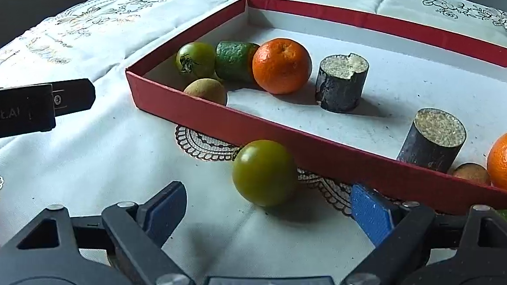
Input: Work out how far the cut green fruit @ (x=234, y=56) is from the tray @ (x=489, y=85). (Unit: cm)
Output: The cut green fruit @ (x=234, y=56) and the tray @ (x=489, y=85) are 23.2cm apart.
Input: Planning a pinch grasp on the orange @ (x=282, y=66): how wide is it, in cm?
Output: In reality, the orange @ (x=282, y=66) is 4.3cm wide.
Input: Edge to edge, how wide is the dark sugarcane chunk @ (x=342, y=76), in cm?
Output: A gripper closing on the dark sugarcane chunk @ (x=342, y=76) needs an opening of about 3.2cm.
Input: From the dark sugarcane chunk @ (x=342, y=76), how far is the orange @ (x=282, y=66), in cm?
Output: As the crow flies, the dark sugarcane chunk @ (x=342, y=76) to the orange @ (x=282, y=66) is 4.2cm.
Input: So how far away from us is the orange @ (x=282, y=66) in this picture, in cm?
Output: The range from the camera to the orange @ (x=282, y=66) is 22.5cm.
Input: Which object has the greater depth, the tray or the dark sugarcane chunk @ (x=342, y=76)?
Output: Comparing how far the tray and the dark sugarcane chunk @ (x=342, y=76) are from the camera, the farther is the tray.
